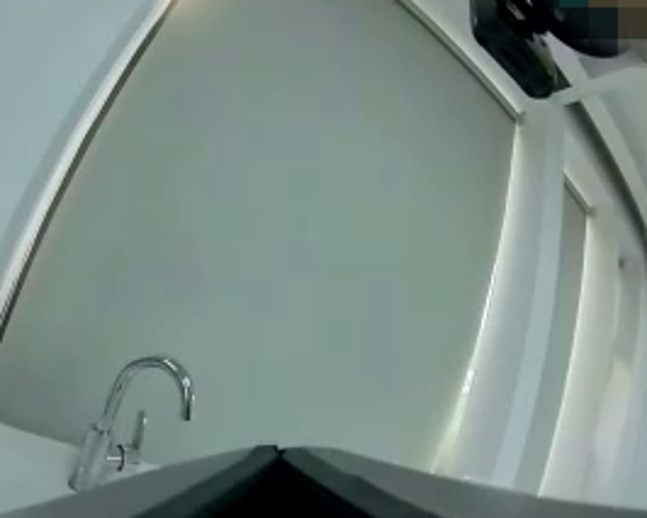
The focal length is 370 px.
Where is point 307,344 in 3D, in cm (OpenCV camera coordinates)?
(-4.1, 23.5, 99.3)

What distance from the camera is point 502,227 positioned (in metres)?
1.673

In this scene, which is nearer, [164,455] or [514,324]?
[164,455]

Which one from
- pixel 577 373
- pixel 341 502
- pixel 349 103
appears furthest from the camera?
pixel 577 373

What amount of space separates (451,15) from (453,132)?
0.561 m

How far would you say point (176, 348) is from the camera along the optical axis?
779 millimetres

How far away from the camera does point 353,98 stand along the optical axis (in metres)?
1.170

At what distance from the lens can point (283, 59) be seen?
1.022m

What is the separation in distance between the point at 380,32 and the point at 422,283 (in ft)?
3.152

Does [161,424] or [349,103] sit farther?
[349,103]

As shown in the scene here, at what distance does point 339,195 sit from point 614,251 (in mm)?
2452

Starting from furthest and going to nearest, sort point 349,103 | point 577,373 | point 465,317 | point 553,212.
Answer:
1. point 577,373
2. point 553,212
3. point 465,317
4. point 349,103

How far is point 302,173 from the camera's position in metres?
1.022

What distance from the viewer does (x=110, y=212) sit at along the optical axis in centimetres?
71.9

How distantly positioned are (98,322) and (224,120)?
1.926 feet

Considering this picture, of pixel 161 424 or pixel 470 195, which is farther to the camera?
pixel 470 195

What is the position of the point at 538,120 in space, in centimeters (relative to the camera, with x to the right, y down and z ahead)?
(117.3, -74.7, 181.3)

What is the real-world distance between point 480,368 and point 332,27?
144.4 centimetres

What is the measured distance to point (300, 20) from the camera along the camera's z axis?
1.078 meters

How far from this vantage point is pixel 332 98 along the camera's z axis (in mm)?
1115

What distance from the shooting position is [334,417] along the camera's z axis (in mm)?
1033

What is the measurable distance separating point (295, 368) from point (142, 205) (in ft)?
1.885

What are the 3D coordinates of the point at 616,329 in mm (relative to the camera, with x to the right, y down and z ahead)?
(2367, 539, 2557)
